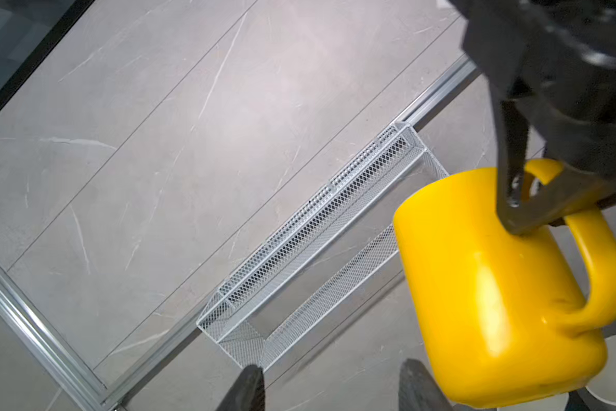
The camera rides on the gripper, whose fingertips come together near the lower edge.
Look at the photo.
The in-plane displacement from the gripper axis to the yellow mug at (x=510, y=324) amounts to 7.2 cm to the right and 2.1 cm down.
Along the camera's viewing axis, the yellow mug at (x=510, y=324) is 14.1 cm out.
